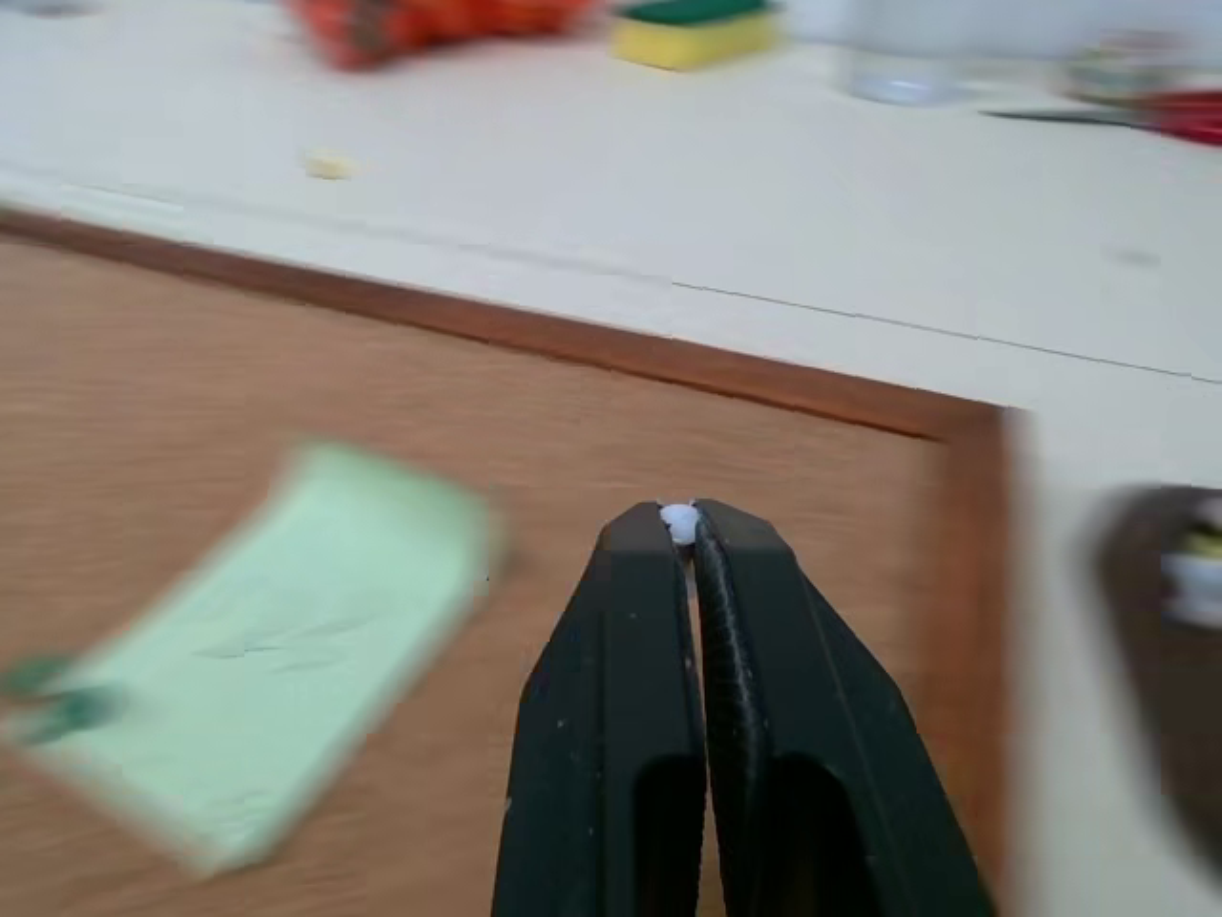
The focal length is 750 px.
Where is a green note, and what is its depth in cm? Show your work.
Pixel: (252, 679)
Edges: (122, 817), (412, 472)
Apparent size = sqrt((412 - 122)^2 + (817 - 472)^2) = 451 px
True size ≈ 8.1 cm
Depth = focal length * true size / apparent size = 750 * 8.1 / 451 = 13.5 cm
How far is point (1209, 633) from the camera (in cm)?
12.9
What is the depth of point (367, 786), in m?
0.112
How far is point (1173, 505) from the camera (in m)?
0.150
